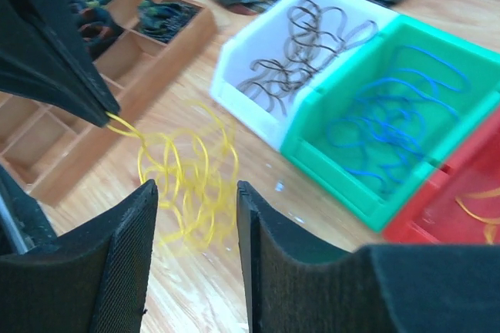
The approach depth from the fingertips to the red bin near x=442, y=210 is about 3 inches.
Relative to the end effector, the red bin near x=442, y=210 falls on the right.
